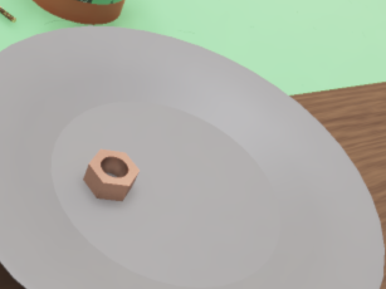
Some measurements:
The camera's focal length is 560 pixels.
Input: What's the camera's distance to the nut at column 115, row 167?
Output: About 246 millimeters
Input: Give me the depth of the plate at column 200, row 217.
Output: About 249 millimeters
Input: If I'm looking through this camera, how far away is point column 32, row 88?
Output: About 255 millimeters
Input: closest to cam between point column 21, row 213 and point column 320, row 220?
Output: Point column 21, row 213
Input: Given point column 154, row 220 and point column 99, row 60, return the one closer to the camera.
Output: Point column 154, row 220
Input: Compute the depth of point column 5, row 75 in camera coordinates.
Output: About 247 millimeters
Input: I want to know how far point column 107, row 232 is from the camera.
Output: About 224 millimeters
